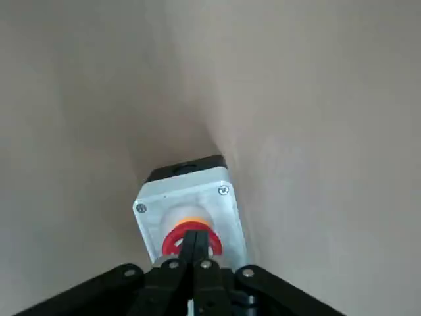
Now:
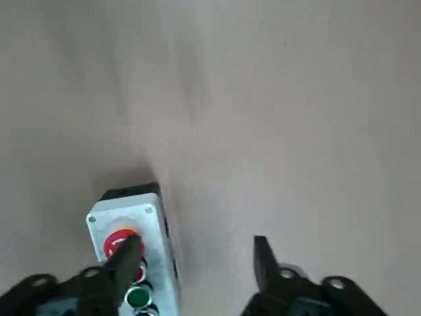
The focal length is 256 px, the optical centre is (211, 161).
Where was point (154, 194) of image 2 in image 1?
[224, 168]
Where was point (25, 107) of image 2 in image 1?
[37, 59]
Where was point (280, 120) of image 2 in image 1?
[398, 48]
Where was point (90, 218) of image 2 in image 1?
[138, 207]
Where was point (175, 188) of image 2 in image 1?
[244, 161]
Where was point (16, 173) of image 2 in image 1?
[36, 153]
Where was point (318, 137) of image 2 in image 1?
out of view
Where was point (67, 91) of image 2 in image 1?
[90, 30]
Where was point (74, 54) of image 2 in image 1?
out of view
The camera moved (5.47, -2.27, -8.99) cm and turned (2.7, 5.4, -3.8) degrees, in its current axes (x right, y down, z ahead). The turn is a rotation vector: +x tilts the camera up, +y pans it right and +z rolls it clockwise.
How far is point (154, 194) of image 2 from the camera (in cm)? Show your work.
Same point in image 1: (224, 168)
Lens distortion: small
Without the rotation = (224, 168) rotated by (-2.7, -5.4, 3.8) degrees = (199, 180)
Shift in x = 199 - 154 = 45 px
Pixels from centre = 199 - 211 = -12 px
Depth = (focal length × move right - pixels from centre × move ahead) / shift = (256 × 5.47 - (-12) × (-8.99)) / 45 = (1400.32 - 107.88) / 45 = 1292.44 / 45 = 28.7 cm
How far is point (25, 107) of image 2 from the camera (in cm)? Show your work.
Same point in image 1: (37, 59)
Lens distortion: small
Without the rotation = (37, 59) rotated by (-2.7, -5.4, 3.8) degrees = (11, 53)
Shift in y = 53 - 107 = -54 px
Pixels from centre = 53 - 161 = -108 px
Depth = (focal length × move down - pixels from centre × move ahead) / shift = (256 × (-2.27) - (-108) × (-8.99)) / (-54) = (-581.12 - 970.92) / (-54) = -1552.04 / (-54) = 28.7 cm
